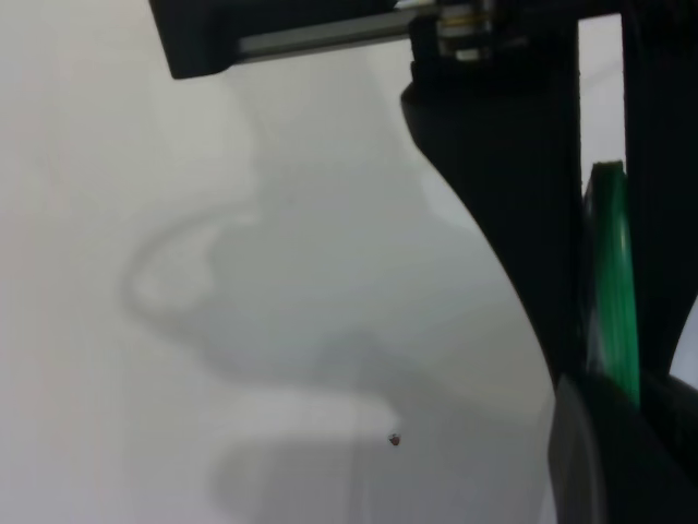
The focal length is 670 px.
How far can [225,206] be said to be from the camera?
294 mm

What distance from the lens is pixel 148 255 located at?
0.934ft

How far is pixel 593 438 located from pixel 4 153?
281 millimetres

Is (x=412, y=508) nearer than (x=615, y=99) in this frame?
Yes

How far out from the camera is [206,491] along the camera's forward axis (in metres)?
0.261

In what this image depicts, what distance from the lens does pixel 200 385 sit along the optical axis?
272 mm

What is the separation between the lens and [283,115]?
30.9 cm

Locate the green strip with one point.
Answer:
(611, 284)

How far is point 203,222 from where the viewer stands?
0.956 ft

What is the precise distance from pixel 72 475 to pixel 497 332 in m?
0.180

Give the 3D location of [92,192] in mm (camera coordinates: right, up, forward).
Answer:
(-114, 34, 292)

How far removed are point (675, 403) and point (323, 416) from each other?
0.591ft

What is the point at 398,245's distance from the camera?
0.968 ft

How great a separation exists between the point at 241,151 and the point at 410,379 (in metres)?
0.127

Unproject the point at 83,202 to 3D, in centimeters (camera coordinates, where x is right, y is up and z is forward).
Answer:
(-11.8, 2.9, 29.0)

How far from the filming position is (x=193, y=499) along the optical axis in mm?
260

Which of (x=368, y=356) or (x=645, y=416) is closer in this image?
(x=645, y=416)
